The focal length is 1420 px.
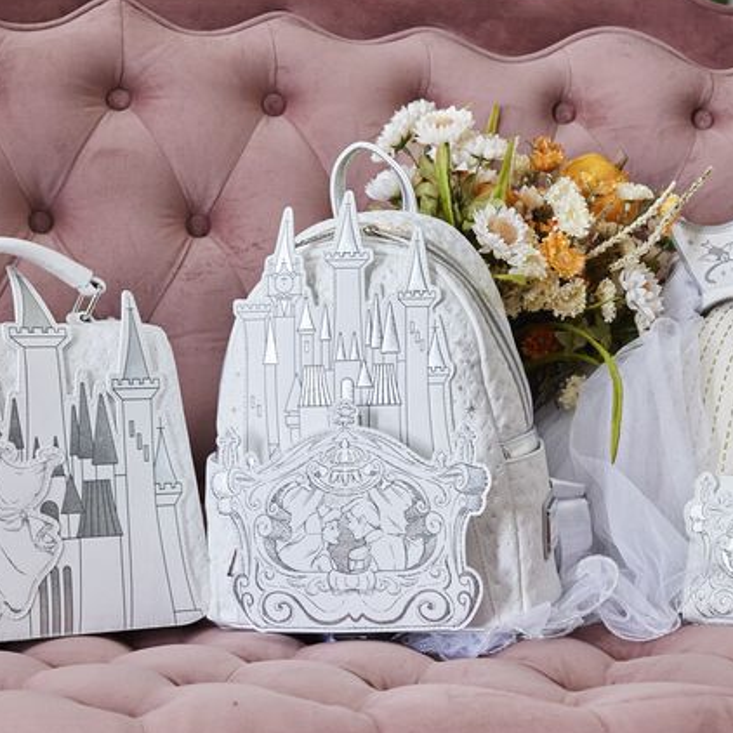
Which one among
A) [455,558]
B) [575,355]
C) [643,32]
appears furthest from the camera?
[643,32]

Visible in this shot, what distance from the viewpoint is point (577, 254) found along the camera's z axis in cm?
141

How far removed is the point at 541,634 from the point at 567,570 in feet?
0.40

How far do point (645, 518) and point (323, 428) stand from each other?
338 millimetres

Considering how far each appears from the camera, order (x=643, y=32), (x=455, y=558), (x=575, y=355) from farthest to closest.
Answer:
(x=643, y=32) > (x=575, y=355) > (x=455, y=558)

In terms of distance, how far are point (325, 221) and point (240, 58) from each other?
0.82 feet

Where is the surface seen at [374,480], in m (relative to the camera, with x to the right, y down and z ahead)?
(0.01, 0.10, 1.24)

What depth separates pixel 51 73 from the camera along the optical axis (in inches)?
59.5

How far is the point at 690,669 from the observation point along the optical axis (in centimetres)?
116

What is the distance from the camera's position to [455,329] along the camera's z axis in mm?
1287

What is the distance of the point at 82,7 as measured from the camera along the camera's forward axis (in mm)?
1570

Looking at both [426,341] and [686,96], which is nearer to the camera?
[426,341]

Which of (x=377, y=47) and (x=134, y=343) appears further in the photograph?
(x=377, y=47)

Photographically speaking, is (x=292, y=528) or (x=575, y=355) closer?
(x=292, y=528)

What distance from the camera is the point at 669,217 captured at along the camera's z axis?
147 centimetres

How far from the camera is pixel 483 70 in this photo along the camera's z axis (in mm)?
1646

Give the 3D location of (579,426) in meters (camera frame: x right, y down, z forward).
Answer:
(0.21, 0.06, 1.46)

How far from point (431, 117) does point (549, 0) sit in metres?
0.37

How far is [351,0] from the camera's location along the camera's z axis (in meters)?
1.66

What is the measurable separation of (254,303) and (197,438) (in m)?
0.25

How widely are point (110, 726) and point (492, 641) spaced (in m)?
0.44

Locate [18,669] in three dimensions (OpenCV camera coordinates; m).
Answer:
(-0.28, 0.24, 1.13)

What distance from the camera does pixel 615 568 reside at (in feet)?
4.38
